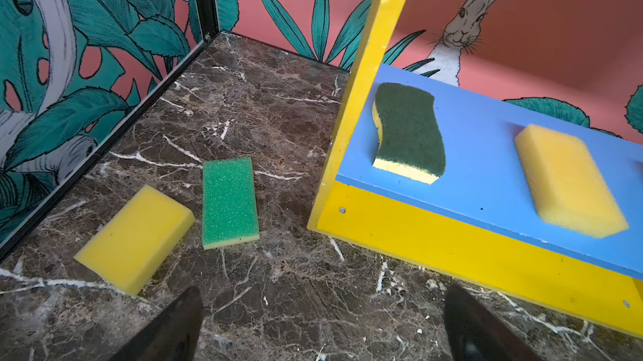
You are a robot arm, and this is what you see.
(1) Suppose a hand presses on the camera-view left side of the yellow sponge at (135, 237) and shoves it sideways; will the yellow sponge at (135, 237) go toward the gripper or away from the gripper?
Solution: toward the gripper
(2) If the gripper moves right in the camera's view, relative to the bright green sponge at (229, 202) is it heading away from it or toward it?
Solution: away from it
